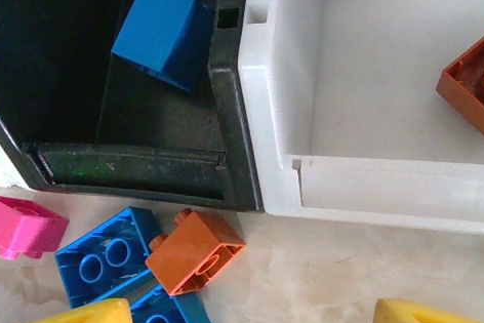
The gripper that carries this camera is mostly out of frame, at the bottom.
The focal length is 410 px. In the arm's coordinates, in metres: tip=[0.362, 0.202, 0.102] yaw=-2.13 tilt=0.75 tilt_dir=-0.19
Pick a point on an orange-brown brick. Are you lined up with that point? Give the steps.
Orange-brown brick: at (187, 257)
Spot straight below the gripper: (319, 294)
Error right in the image ≈ -0.048 m
Error up in the image ≈ 0.016 m
Image right, in the arm's axes = (cos(yaw), sin(yaw)) = (cos(-2.13), sin(-2.13)) = (-0.531, -0.848)
Image up, in the arm's axes = (-sin(yaw), cos(yaw)) = (0.848, -0.531)
Move = error right × image right + error up × image up = -0.048 × (-0.531, -0.848) + 0.016 × (0.848, -0.531) = (0.039, 0.032) m
New position = tip + move = (0.362, 0.202) + (0.039, 0.032) = (0.401, 0.234) m
Length of the move = √(0.039² + 0.032²) = 0.050 m
Lined up (within 0.02 m)? 0.050 ≥ 0.02, so no
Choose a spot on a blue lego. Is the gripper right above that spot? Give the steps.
Blue lego: at (164, 37)
Spot straight below the gripper: (319, 294)
Error right in the image ≈ -0.059 m
Error up in the image ≈ 0.115 m
Image right, in the arm's axes = (cos(yaw), sin(yaw)) = (cos(-2.13), sin(-2.13)) = (-0.531, -0.848)
Image up, in the arm's axes = (-sin(yaw), cos(yaw)) = (0.848, -0.531)
Move = error right × image right + error up × image up = -0.059 × (-0.531, -0.848) + 0.115 × (0.848, -0.531) = (0.129, -0.011) m
New position = tip + move = (0.362, 0.202) + (0.129, -0.011) = (0.491, 0.191) m
Length of the move = √(0.129² + (-0.011)²) = 0.129 m
Lined up (within 0.02 m)? 0.129 ≥ 0.02, so no
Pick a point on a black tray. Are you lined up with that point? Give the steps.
Black tray: at (82, 122)
Spot straight below the gripper: (319, 294)
Error right in the image ≈ -0.118 m
Error up in the image ≈ 0.087 m
Image right, in the arm's axes = (cos(yaw), sin(yaw)) = (cos(-2.13), sin(-2.13)) = (-0.531, -0.848)
Image up, in the arm's axes = (-sin(yaw), cos(yaw)) = (0.848, -0.531)
Move = error right × image right + error up × image up = -0.118 × (-0.531, -0.848) + 0.087 × (0.848, -0.531) = (0.136, 0.054) m
New position = tip + move = (0.362, 0.202) + (0.136, 0.054) = (0.498, 0.256) m
Length of the move = √(0.136² + 0.054²) = 0.146 m
Lined up (within 0.02 m)? 0.146 ≥ 0.02, so no
